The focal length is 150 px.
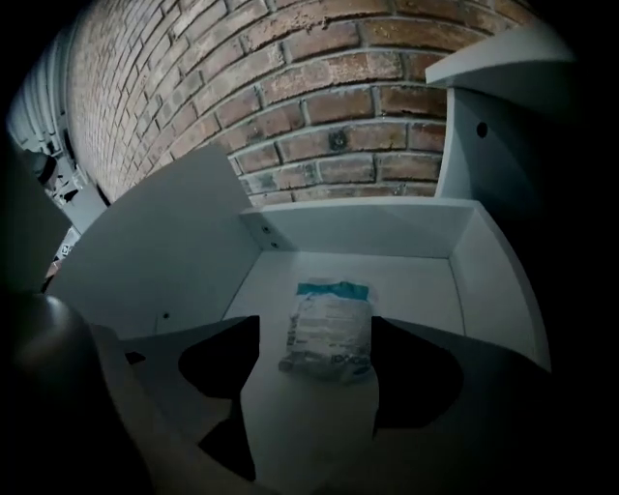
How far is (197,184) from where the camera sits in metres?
0.143

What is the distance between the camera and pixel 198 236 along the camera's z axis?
150 mm

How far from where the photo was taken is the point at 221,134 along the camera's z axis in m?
0.258

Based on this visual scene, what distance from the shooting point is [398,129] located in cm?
18.1

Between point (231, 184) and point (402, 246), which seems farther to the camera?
point (231, 184)

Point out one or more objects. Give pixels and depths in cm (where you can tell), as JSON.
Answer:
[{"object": "drawer floor", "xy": [411, 291], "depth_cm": 13.5}, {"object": "packet", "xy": [329, 330]}]

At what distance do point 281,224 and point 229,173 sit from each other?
0.111 meters

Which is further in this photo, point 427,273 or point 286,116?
point 286,116

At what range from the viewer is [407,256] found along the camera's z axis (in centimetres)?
16.3

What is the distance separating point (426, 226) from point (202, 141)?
490 millimetres

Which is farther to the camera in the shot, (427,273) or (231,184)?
(231,184)

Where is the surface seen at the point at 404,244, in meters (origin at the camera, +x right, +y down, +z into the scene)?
(0.108, -0.003, 0.150)

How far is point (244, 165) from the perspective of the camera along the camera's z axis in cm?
31.1

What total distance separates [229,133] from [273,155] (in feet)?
0.388

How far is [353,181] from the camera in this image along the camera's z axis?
27.8cm

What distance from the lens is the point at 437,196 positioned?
13.1cm

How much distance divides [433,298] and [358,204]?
0.415 ft

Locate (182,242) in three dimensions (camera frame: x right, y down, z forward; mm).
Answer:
(-142, -5, 132)
